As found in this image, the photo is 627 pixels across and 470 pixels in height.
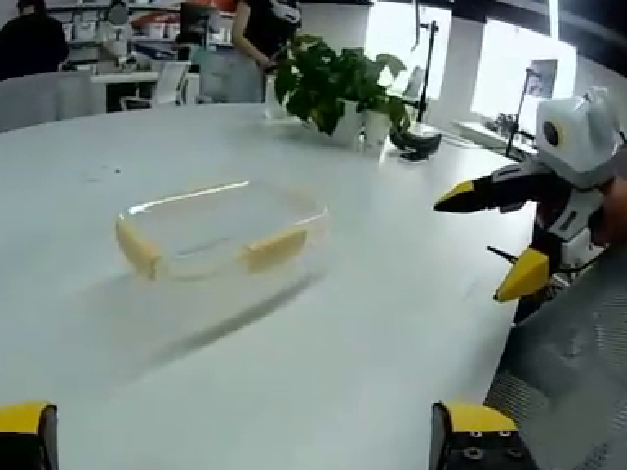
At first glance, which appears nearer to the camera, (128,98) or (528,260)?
(528,260)

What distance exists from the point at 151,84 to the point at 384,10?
4.28 m

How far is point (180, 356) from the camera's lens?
0.23 meters

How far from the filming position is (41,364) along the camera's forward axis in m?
0.18

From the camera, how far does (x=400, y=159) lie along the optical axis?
898mm

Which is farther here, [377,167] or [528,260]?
[377,167]

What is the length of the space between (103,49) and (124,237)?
5014 mm

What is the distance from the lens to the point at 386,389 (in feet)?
0.79

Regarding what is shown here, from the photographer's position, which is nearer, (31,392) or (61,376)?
(31,392)

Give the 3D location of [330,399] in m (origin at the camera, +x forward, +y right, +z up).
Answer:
(0.225, 0.015, -0.115)

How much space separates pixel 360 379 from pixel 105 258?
27.1 cm

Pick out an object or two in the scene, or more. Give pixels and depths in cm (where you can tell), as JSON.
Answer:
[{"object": "white desk", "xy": [75, 341], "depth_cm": 21.0}, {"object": "clear container", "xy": [221, 227]}]

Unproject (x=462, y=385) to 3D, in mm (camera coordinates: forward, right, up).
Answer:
(253, 130, -124)

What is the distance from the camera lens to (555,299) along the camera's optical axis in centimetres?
31.0

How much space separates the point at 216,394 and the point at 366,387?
0.11 metres

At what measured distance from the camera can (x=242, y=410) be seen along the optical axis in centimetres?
20.3

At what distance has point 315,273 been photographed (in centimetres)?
36.0

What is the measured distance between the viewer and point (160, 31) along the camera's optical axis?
3.94 m
